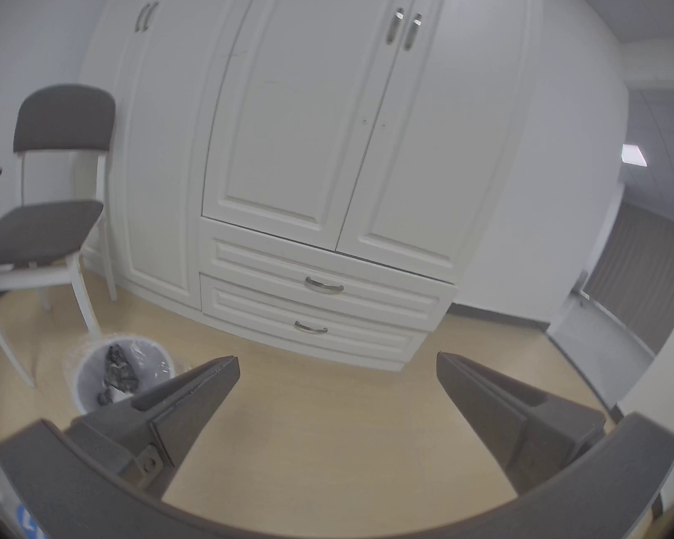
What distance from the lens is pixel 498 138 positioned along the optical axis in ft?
1.37

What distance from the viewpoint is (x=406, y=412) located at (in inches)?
26.44

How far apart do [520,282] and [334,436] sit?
1506mm

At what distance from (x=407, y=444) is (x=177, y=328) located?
897 millimetres

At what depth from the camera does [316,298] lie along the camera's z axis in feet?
2.08

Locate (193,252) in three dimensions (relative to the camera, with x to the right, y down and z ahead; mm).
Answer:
(-451, -46, 595)

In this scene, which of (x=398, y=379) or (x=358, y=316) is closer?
(x=358, y=316)

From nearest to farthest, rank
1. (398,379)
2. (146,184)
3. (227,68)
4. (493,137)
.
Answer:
(227,68) < (493,137) < (146,184) < (398,379)

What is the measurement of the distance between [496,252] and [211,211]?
4.793 feet

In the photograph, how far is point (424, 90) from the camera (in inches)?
15.08

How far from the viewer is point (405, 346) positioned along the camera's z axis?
29.26 inches

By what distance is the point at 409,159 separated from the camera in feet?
1.53

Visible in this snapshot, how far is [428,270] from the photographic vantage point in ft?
1.96

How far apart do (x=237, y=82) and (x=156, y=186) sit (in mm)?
391

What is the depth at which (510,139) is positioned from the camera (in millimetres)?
414

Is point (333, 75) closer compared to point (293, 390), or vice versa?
point (333, 75)

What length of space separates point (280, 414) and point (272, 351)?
0.24 meters

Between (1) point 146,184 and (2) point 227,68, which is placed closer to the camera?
(2) point 227,68

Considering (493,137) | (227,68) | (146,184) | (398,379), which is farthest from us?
(398,379)

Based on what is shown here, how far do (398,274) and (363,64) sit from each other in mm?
545

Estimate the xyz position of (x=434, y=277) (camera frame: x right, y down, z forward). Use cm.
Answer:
(28.8, 2.5, 60.6)

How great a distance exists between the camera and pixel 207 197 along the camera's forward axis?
516 millimetres

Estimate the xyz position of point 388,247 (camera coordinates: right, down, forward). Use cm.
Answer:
(14.0, -5.9, 57.3)
